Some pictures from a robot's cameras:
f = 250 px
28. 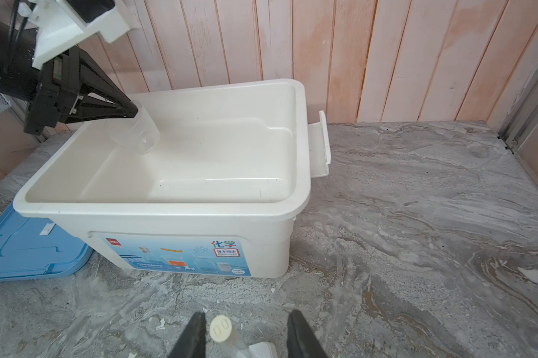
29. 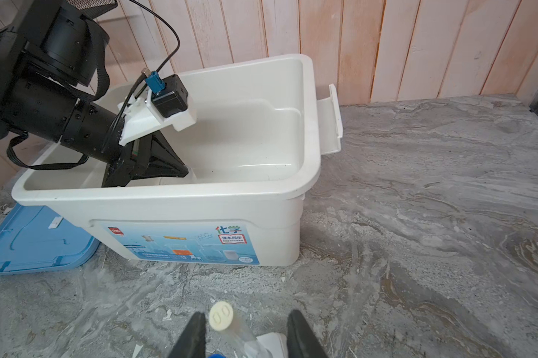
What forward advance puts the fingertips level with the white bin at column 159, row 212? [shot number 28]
12.9cm from the fingertips.
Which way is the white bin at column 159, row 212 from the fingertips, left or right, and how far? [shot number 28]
7.7cm left, more or less.
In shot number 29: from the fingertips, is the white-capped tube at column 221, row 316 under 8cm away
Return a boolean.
True
